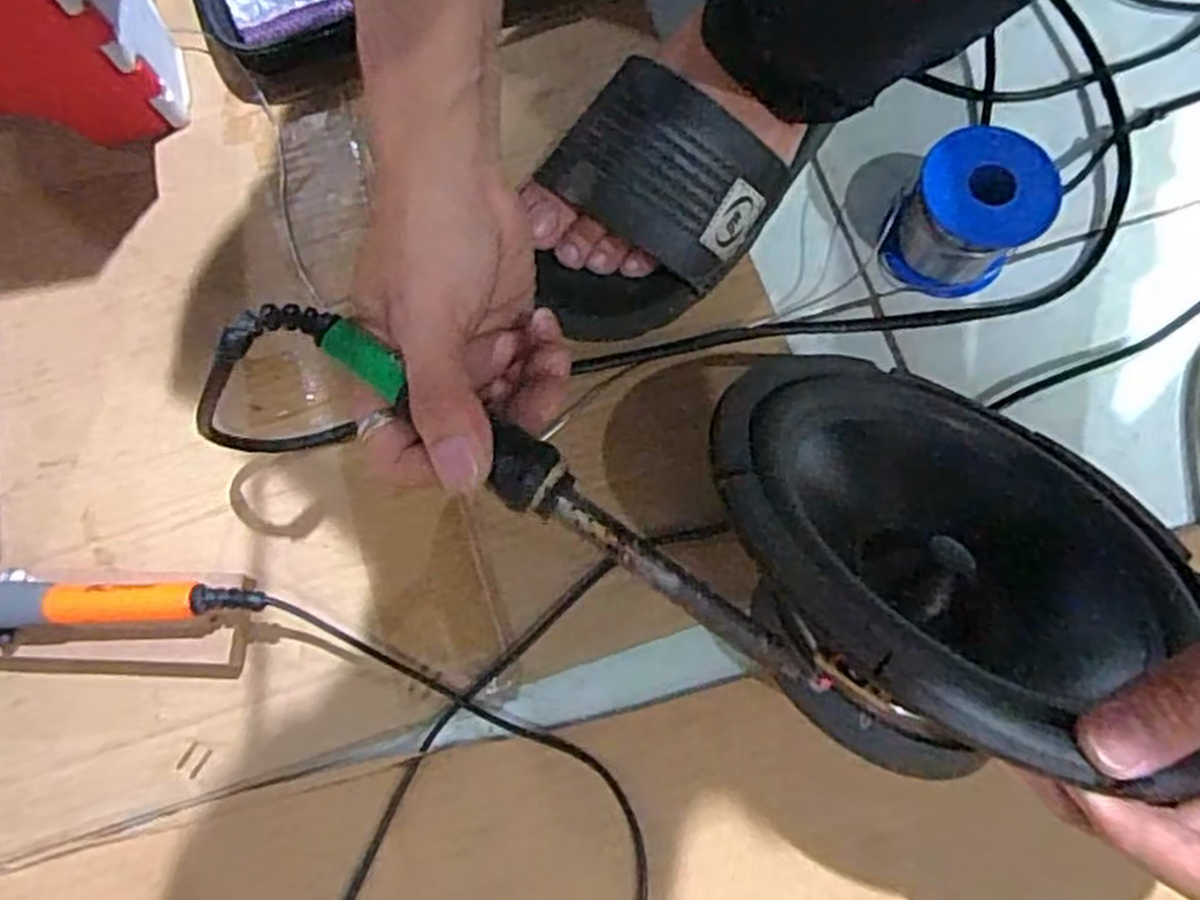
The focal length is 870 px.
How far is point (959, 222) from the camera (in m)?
0.411
